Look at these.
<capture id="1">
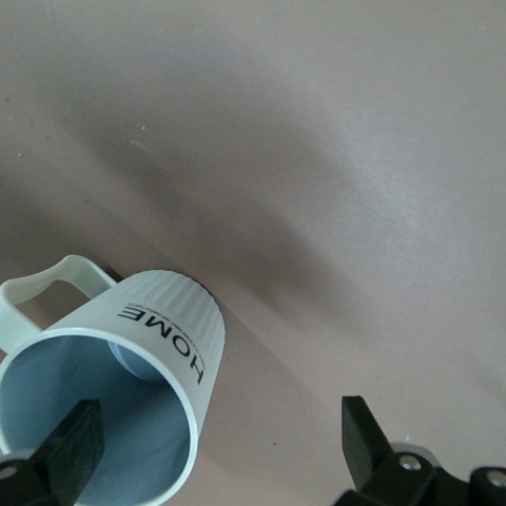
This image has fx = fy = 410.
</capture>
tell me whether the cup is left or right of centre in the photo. Left.
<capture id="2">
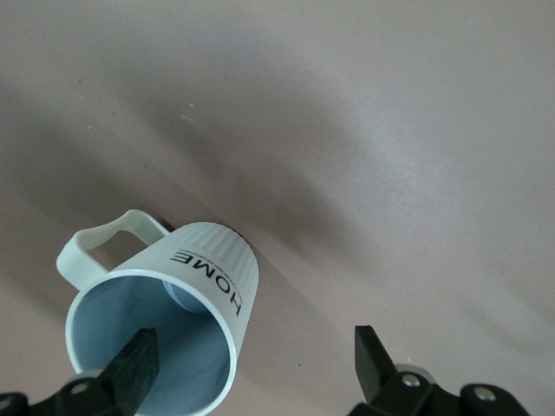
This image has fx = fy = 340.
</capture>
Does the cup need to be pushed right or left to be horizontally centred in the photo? Right.
